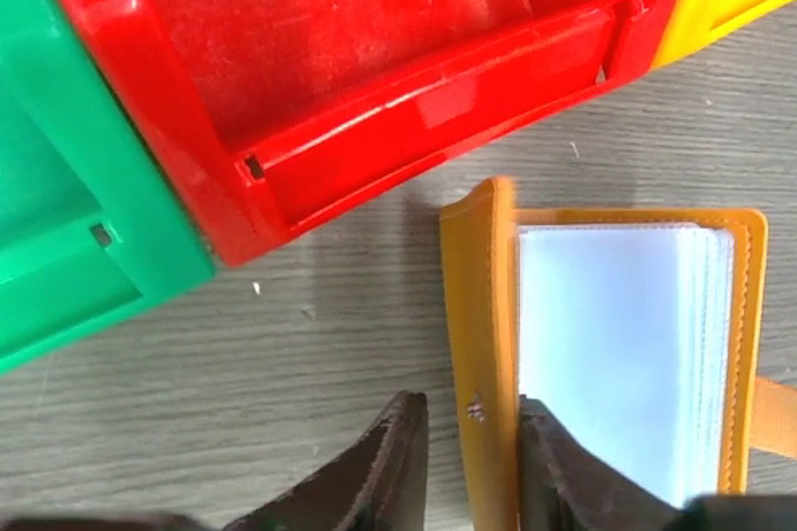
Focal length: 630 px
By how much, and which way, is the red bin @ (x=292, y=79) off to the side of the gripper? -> From here, 45 mm left.
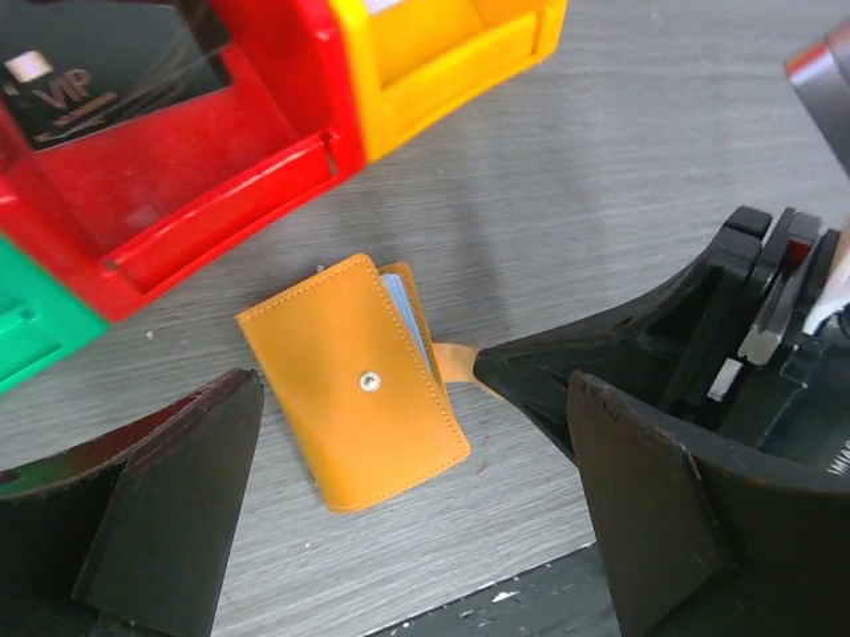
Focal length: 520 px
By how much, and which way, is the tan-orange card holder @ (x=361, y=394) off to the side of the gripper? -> From here, 24 mm left.
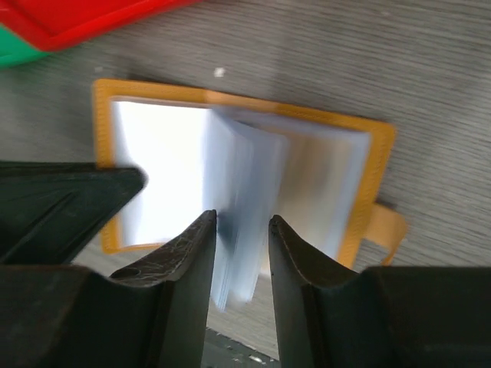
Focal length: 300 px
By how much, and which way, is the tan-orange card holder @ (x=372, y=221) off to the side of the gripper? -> From here, 70 mm right.
